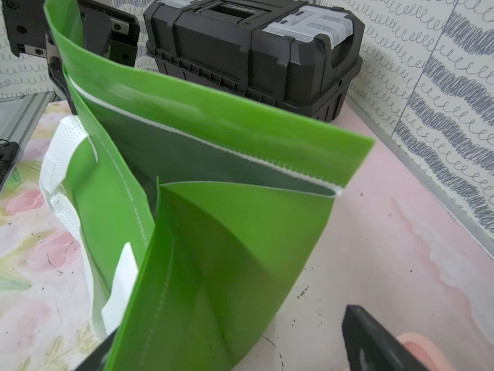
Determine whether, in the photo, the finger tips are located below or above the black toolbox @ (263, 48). In the photo, the finger tips are below the black toolbox @ (263, 48).
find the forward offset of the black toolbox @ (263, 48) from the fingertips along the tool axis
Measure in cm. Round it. That'd be 32 centimeters.
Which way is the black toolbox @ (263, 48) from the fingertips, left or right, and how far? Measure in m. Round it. Looks like 0.02 meters to the right.
